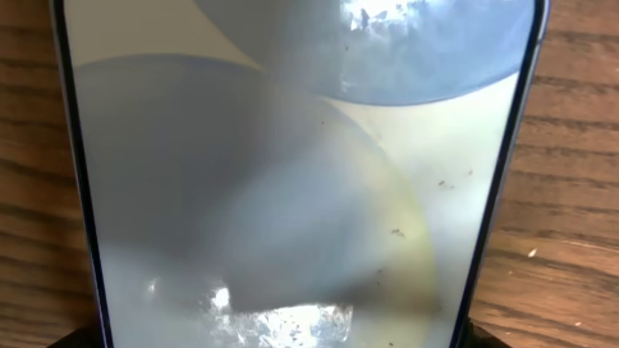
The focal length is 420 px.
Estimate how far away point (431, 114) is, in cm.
7.0
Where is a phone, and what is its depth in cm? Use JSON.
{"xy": [296, 100], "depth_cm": 6.9}
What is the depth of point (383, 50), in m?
0.066
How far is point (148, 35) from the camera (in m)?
0.065
